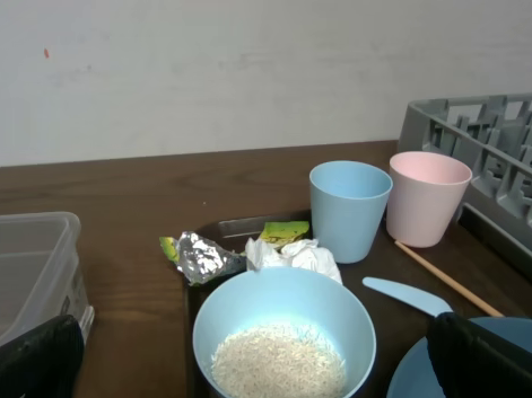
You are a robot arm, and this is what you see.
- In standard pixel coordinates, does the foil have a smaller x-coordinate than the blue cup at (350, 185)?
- Yes.
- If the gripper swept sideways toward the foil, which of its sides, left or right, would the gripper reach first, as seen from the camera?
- Right.
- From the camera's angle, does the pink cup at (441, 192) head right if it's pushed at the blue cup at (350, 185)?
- No.
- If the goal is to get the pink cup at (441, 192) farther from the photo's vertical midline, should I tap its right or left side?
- Left.
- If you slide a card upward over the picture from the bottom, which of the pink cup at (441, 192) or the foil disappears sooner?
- The foil.
